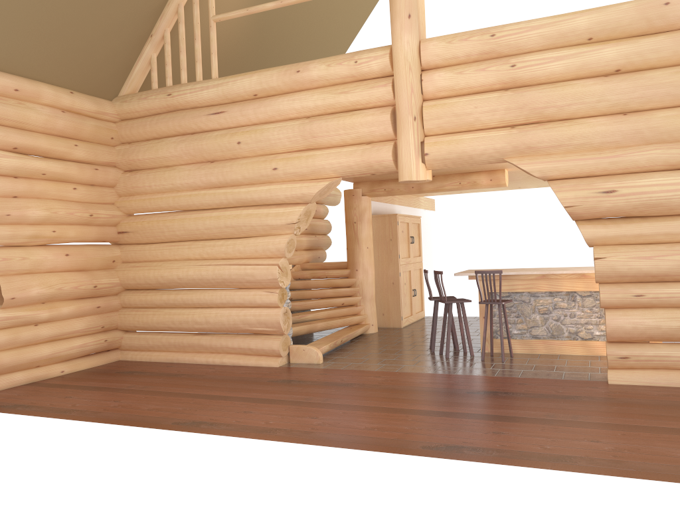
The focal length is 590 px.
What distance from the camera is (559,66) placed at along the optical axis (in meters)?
7.21

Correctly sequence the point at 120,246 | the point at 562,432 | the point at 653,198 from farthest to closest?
the point at 120,246
the point at 653,198
the point at 562,432

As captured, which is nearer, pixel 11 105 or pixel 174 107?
pixel 11 105

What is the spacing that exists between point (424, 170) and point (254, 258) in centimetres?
299

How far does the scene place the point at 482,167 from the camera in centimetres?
1026

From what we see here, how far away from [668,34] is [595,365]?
4215 millimetres

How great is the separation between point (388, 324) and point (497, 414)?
6607 mm

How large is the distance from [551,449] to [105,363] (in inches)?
291

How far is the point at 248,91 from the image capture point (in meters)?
8.98

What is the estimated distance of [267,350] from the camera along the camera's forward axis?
8.87 meters

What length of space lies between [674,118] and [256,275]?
580 centimetres

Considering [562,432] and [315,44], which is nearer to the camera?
[562,432]

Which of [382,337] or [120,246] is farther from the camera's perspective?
[382,337]

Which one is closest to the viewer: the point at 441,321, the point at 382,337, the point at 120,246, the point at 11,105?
the point at 11,105

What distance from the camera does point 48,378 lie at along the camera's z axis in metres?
8.66

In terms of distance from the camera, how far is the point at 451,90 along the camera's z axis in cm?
779

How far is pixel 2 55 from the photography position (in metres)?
8.04

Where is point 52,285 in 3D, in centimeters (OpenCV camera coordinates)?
(-425, 46, 872)

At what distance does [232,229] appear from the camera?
917 centimetres

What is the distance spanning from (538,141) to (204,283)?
5350 millimetres

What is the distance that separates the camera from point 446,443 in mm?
5106

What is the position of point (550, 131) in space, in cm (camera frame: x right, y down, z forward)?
(257, -151, 721)

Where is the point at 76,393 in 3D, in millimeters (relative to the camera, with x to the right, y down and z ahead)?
(-3424, 1796, 7639)
